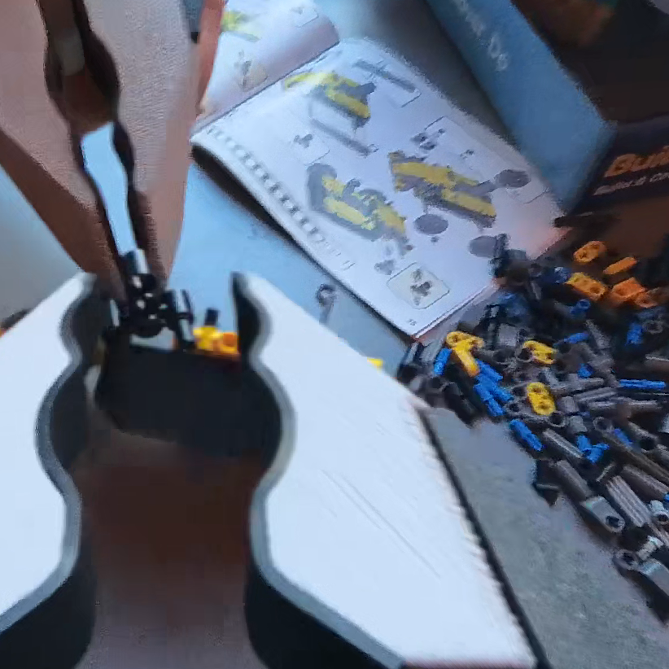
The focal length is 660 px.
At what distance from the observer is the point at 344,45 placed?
0.413 metres

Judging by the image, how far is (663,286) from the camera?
34.3 centimetres

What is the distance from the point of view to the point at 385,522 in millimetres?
82

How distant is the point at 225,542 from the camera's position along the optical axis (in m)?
0.261

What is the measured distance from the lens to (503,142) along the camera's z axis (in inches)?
15.29

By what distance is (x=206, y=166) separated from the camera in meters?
0.369
